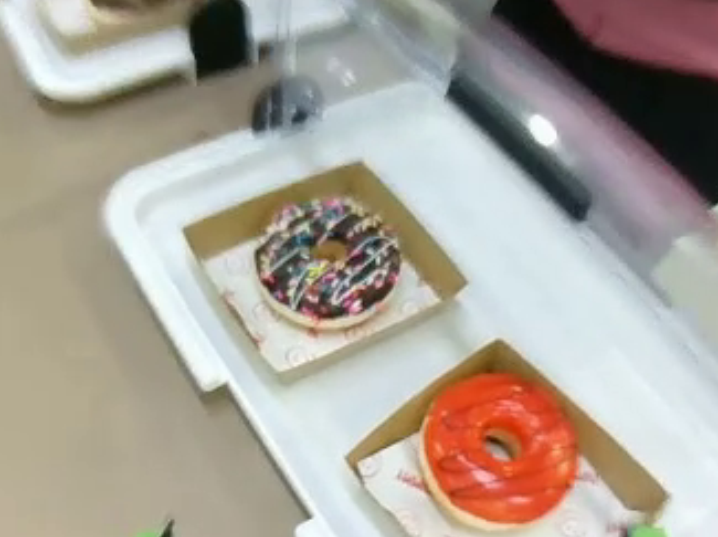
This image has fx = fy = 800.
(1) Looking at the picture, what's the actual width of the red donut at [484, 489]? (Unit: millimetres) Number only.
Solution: 88
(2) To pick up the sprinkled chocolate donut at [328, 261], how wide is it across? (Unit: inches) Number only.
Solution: 3.5
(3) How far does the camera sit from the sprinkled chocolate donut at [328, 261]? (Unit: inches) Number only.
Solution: 19.7
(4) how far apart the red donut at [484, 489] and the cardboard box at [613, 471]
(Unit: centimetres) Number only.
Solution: 9.0
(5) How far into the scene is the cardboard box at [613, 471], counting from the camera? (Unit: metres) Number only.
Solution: 0.458
